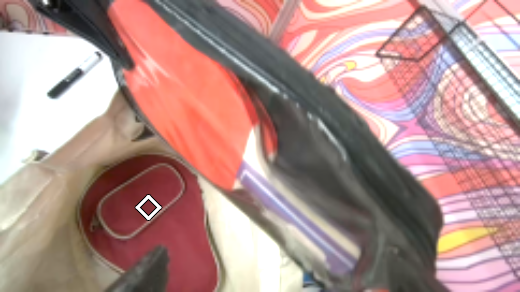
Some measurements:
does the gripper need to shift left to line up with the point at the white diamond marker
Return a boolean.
True
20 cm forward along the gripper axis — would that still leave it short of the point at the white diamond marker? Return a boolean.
True
